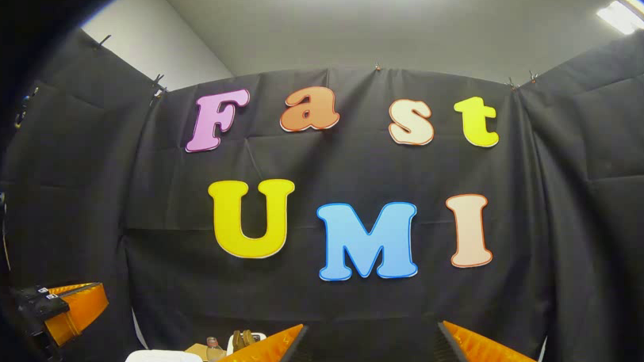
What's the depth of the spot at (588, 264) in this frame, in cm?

45.0 cm

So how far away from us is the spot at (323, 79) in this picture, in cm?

108.2 cm

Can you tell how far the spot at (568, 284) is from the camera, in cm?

49.2 cm

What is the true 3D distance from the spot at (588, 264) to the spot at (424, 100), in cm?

100.2 cm

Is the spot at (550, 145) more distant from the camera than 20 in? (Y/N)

Y

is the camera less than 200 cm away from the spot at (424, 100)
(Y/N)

Y

